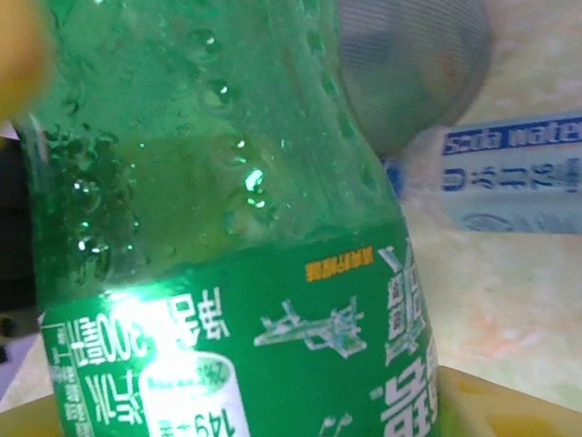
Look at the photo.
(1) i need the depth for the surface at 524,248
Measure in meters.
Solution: 0.269 meters
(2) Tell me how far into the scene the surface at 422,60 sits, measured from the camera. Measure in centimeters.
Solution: 29.7 centimeters
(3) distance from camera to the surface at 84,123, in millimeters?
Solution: 58 millimeters
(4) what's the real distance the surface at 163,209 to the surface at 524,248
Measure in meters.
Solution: 0.265 meters
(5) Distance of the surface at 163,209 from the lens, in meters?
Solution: 0.056 meters
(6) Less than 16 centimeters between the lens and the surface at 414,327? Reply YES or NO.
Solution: YES
